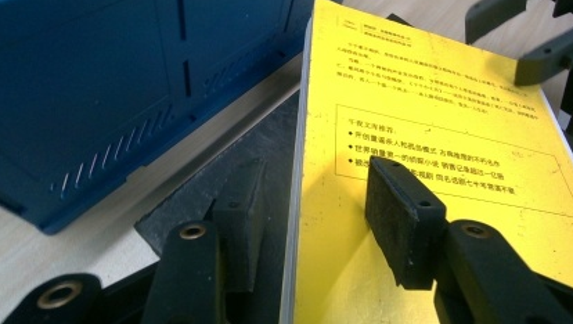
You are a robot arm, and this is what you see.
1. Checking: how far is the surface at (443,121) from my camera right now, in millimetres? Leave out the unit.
135
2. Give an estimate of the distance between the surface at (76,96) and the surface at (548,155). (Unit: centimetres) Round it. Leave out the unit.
20
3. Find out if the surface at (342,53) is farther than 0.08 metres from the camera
Yes.
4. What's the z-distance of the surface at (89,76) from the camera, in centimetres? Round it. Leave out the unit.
10
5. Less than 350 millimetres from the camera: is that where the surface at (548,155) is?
Yes.
